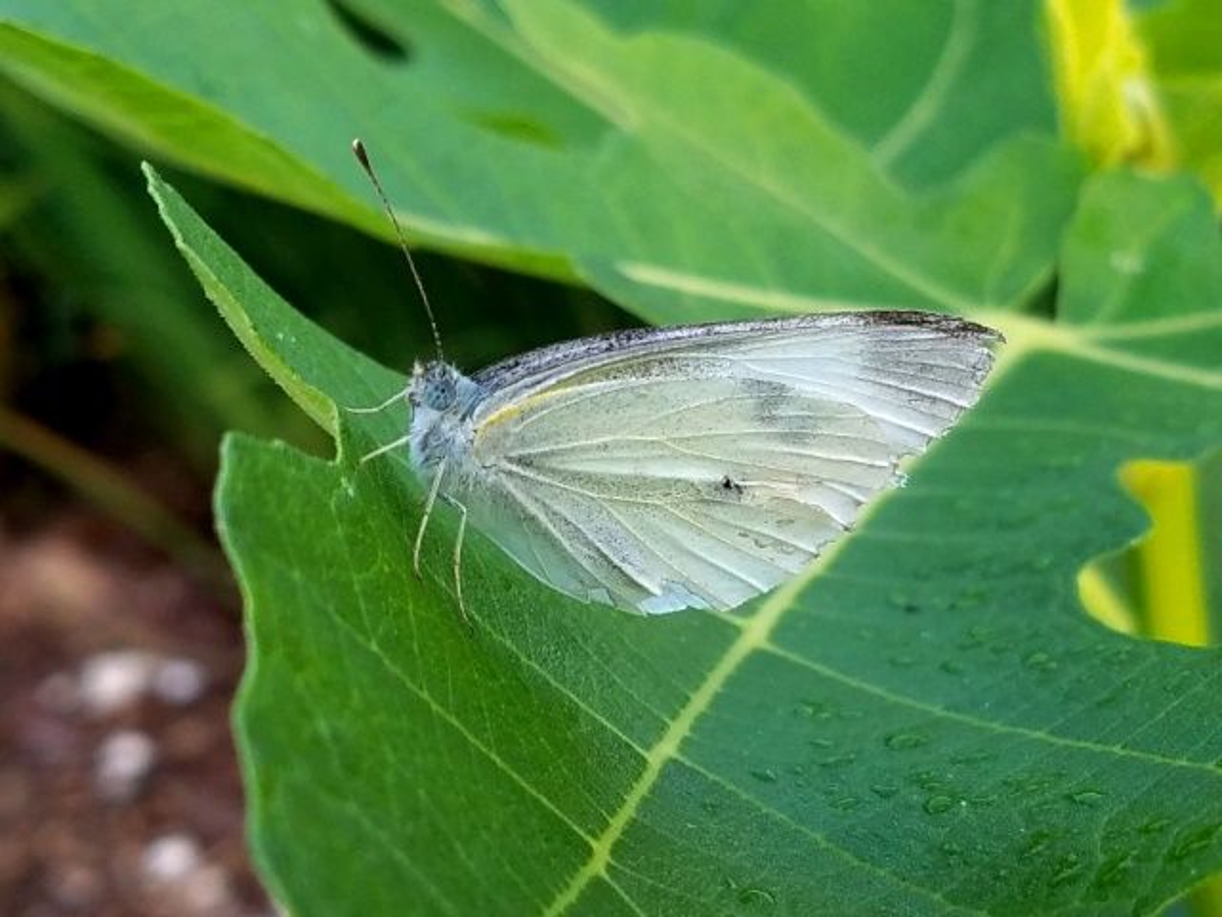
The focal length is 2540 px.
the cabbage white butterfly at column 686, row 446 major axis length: 0.028 m
